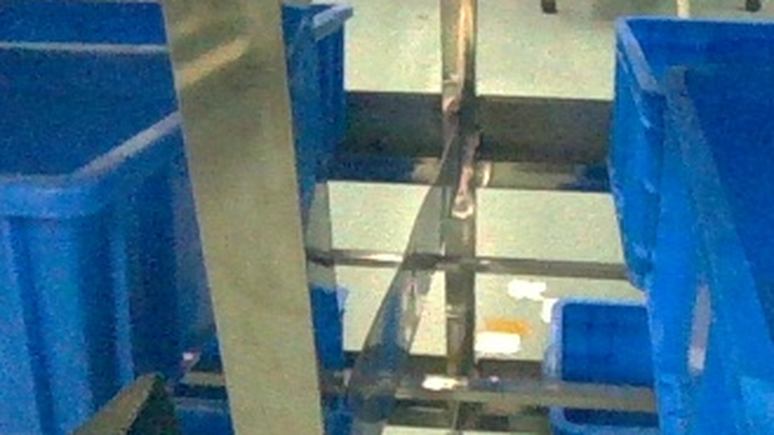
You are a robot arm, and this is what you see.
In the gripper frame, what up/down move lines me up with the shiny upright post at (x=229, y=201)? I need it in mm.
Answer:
The TCP, moving up or down in the end effector's frame to center on the shiny upright post at (x=229, y=201), needs to go 99 mm down.
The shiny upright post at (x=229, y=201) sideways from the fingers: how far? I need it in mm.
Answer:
Roughly 99 mm left for the shiny upright post at (x=229, y=201).
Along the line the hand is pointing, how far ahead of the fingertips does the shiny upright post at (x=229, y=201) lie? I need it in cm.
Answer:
20.8 cm from the fingertips.
